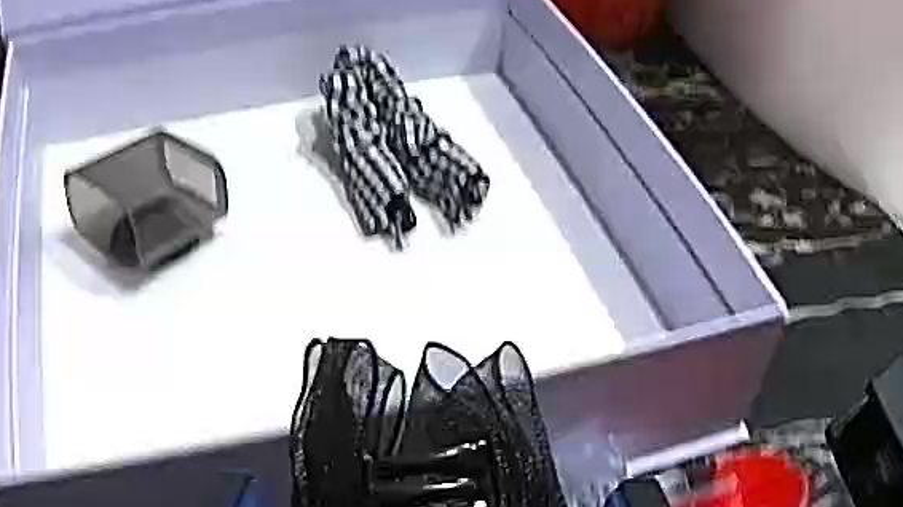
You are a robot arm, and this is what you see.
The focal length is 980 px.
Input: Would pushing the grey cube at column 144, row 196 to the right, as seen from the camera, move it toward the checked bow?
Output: yes
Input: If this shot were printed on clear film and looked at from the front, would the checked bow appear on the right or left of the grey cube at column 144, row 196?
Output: right
